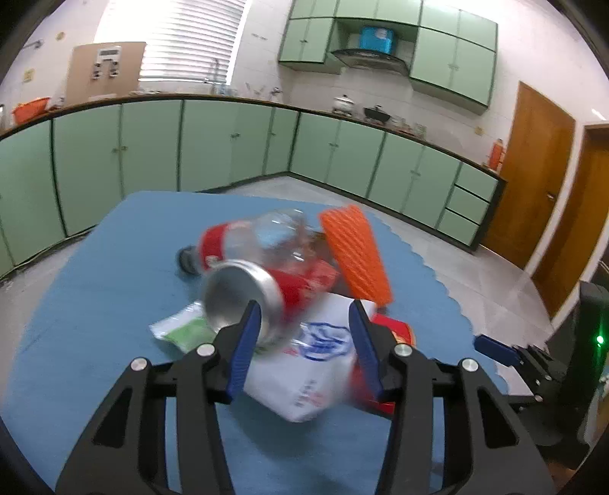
Please tell me the depth of the point at <222, 341> as seen from the camera.
~8.2 centimetres
Tell me the distance from the viewpoint to the point at <358, 106>.
~230.2 centimetres
Depth check: which is nearer the camera, the point at <257, 443> or the point at <155, 313>?
the point at <257, 443>
Which of the point at <313, 349> and the point at <433, 234> is the camera farther from?
the point at <433, 234>
